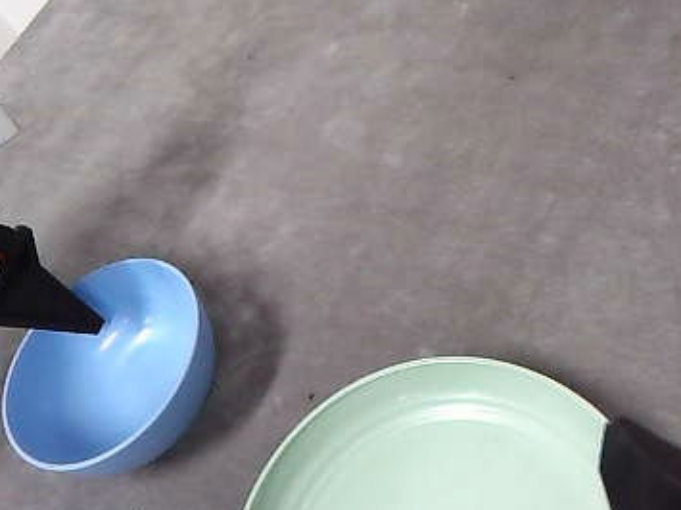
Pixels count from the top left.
Query: I'd like to know the distance between the surface at (515, 378) and the surface at (624, 344). Report lengths in millimeters.
Result: 57mm
Query: I'd like to know the distance between the surface at (96, 323) and the surface at (198, 357). Report lengths in millimeters.
Result: 94mm
Query: I'd like to know the distance between the surface at (328, 137) and the surface at (119, 152). Report lengths in millimeters.
Result: 198mm
Query: What's the camera's distance to the surface at (624, 344)? Report lengths in millimeters.
Result: 429mm
Query: Out of the surface at (96, 323) and the surface at (202, 148), which is closer in?
Result: The surface at (96, 323)
Query: If I'm looking through this camera, how far away is the surface at (328, 137)? Report lengths in millimeters.
Result: 603mm
Query: Find the distance between the surface at (119, 152) and the camera. Report lengths in millimeters.
Result: 699mm
Query: Can you tell how far the surface at (515, 378) is from the camera? Report lengths in millimeters.
Result: 417mm
